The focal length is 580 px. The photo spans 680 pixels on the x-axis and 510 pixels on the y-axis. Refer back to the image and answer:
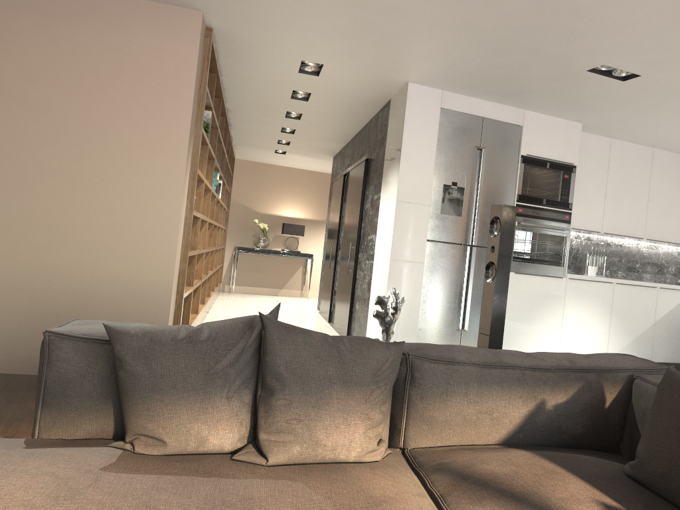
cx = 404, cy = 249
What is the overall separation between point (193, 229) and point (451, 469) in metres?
4.06

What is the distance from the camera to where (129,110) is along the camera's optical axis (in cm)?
384

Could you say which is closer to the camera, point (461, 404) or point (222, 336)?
point (222, 336)

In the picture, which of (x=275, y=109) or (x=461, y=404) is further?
(x=275, y=109)

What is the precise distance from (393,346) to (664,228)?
569 centimetres

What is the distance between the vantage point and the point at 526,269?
5.59 metres

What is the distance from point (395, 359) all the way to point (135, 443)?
2.43 ft

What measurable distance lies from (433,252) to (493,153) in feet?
3.58

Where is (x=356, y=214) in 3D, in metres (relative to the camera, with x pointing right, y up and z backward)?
(-0.54, 0.40, -6.62)

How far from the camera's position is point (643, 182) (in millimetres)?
6479

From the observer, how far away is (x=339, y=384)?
5.28 ft

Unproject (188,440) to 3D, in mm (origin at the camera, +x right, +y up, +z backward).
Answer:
(-554, -491, -1497)

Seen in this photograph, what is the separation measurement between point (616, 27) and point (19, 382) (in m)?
4.18

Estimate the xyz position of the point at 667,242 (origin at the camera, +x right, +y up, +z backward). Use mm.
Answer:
(2990, 74, -6647)

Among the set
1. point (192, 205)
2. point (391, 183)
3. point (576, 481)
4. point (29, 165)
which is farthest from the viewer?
point (391, 183)

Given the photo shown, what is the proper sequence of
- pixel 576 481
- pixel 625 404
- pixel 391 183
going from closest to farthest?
pixel 576 481 → pixel 625 404 → pixel 391 183

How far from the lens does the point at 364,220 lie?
247 inches

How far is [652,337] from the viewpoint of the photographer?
626cm

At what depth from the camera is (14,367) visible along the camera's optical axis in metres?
3.69

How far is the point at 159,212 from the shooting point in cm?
389

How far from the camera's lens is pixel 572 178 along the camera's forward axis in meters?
5.78

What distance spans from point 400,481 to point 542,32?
10.0ft

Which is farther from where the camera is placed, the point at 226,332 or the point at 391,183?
the point at 391,183
